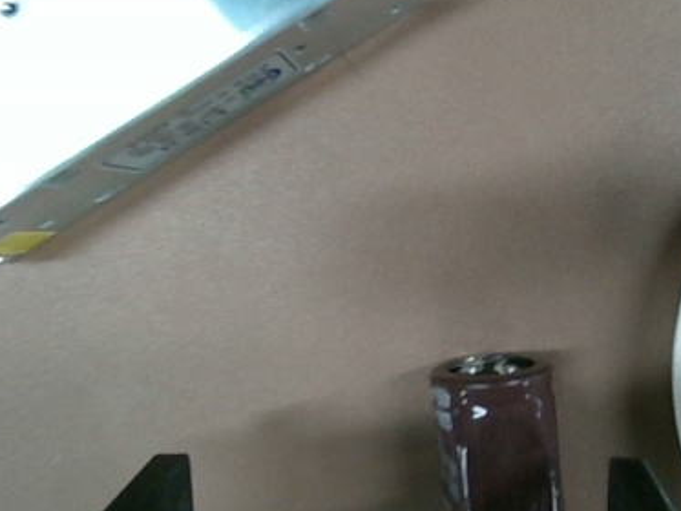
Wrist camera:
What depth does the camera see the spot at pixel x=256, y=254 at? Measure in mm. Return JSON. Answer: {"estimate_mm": 190}
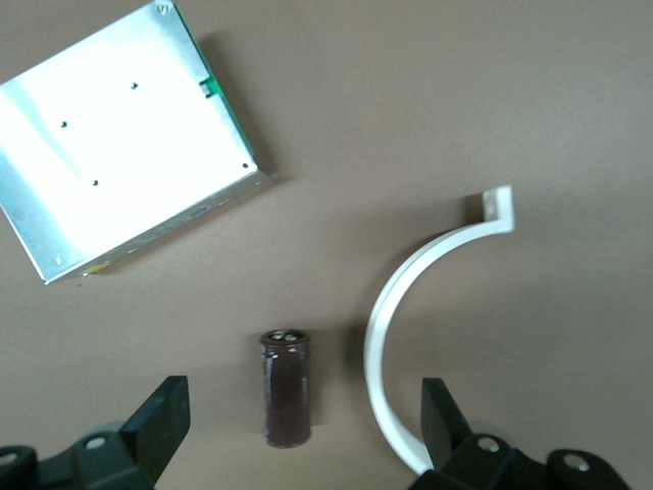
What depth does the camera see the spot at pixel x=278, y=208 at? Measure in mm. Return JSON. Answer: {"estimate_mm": 241}
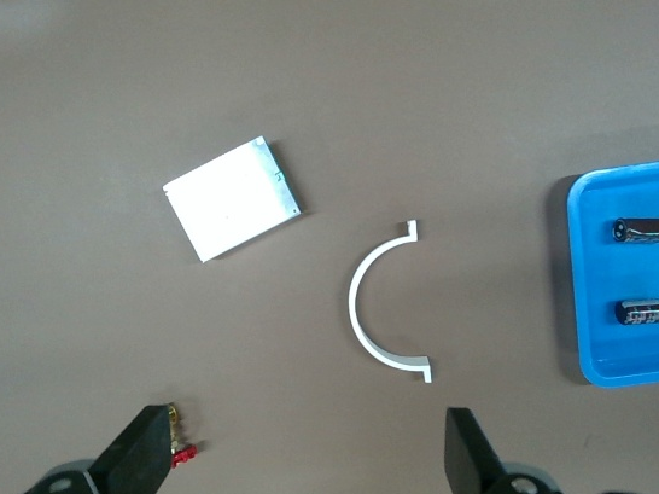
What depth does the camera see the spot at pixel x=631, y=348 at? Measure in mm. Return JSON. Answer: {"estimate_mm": 579}
